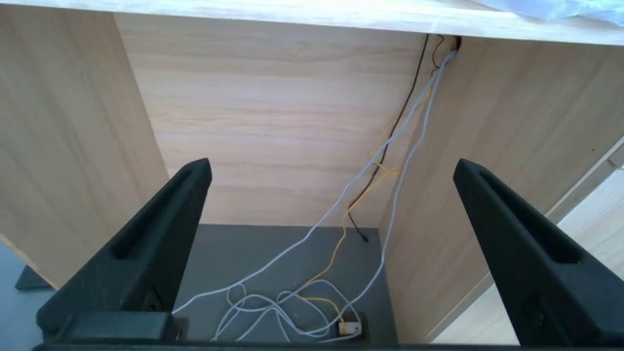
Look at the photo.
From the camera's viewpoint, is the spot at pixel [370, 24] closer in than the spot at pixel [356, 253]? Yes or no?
Yes.
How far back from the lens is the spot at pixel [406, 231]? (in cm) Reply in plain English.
Around 91.9 cm.
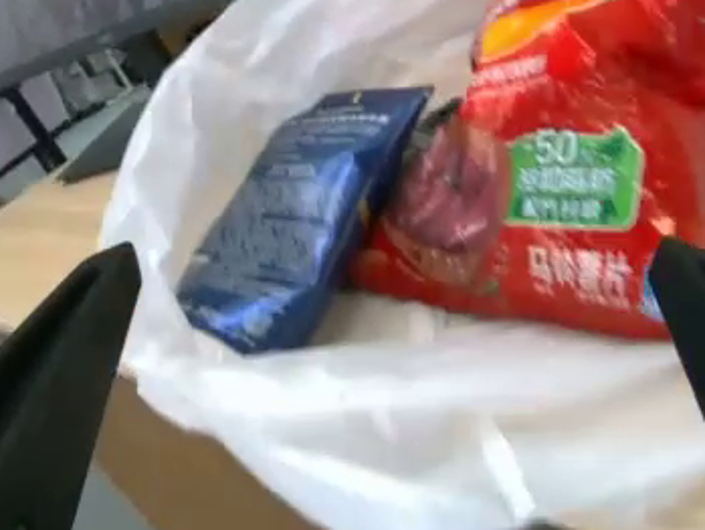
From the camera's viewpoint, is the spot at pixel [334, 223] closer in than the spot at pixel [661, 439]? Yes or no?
No.
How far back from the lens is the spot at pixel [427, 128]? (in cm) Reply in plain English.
Around 33.0 cm.
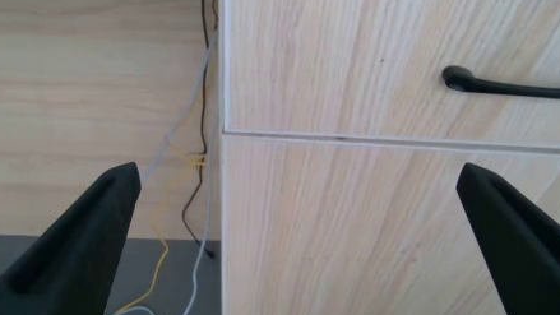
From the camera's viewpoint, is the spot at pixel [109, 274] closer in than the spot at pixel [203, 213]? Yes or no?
Yes.
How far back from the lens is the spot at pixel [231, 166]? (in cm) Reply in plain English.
Around 38.2 cm.
